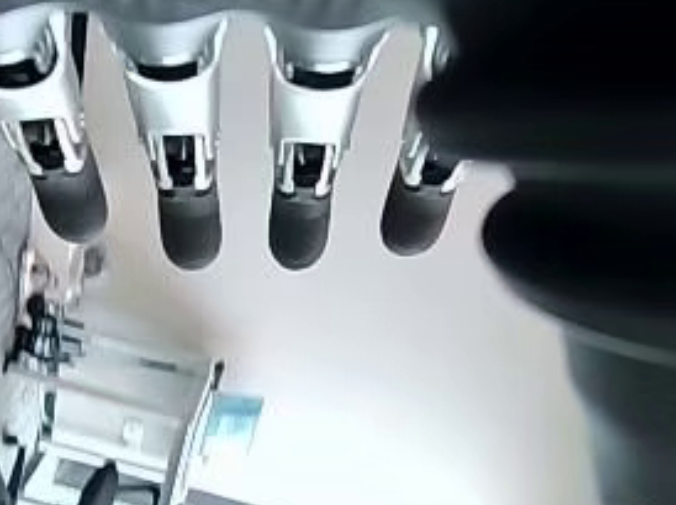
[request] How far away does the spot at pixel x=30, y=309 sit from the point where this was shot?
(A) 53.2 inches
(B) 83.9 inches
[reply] B
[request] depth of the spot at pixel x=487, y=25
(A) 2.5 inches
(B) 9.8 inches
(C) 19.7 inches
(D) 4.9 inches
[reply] A
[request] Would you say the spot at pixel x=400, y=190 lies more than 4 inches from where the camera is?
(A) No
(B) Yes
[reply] B
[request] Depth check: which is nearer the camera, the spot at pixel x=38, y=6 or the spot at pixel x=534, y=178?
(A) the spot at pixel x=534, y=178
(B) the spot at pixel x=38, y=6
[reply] A
